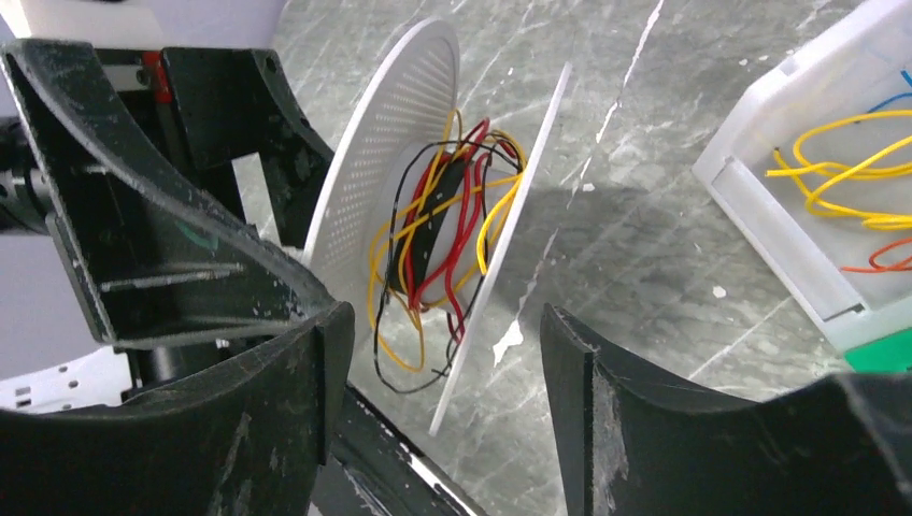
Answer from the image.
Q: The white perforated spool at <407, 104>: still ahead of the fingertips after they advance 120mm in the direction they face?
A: No.
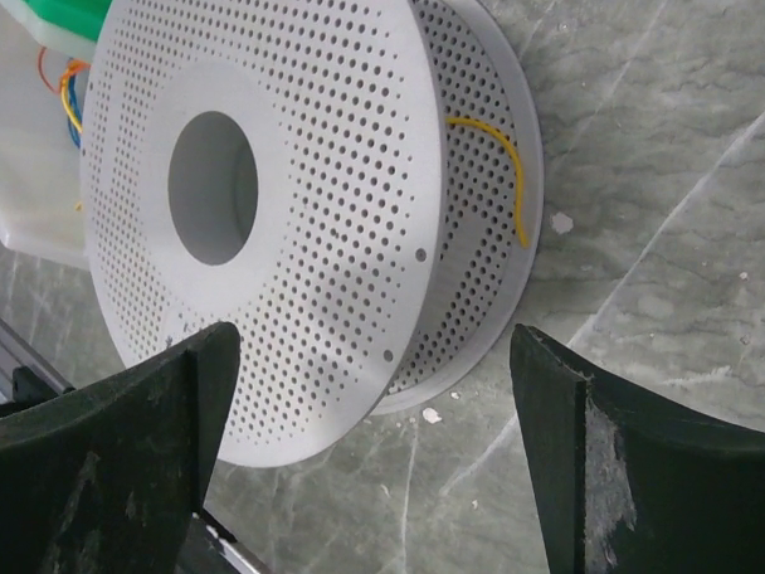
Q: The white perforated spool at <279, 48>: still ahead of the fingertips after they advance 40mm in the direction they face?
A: Yes.
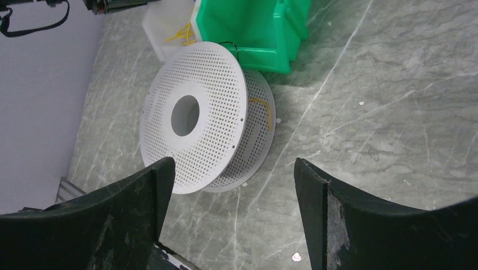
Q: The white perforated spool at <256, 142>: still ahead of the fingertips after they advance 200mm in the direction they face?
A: No.
